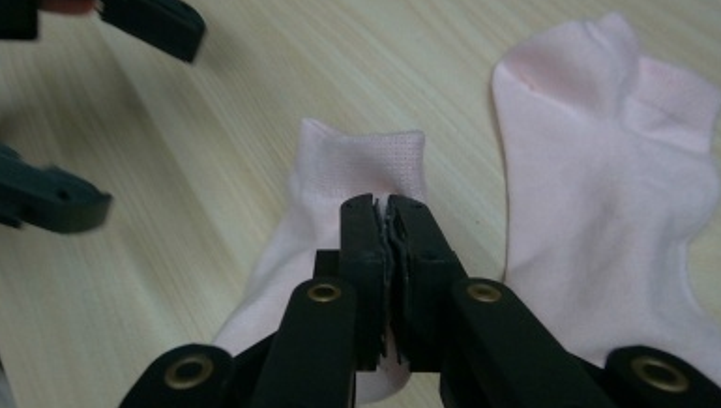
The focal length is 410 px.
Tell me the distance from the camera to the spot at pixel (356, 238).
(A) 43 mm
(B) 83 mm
B

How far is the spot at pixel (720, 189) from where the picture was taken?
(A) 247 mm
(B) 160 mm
B

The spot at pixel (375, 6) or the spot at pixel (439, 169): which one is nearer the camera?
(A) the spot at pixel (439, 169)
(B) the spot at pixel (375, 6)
A

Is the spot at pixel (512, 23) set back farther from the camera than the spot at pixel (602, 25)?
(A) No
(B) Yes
B

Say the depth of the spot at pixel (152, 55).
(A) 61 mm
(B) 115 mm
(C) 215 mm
C

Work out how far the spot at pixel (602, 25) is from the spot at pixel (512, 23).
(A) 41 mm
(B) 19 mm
A

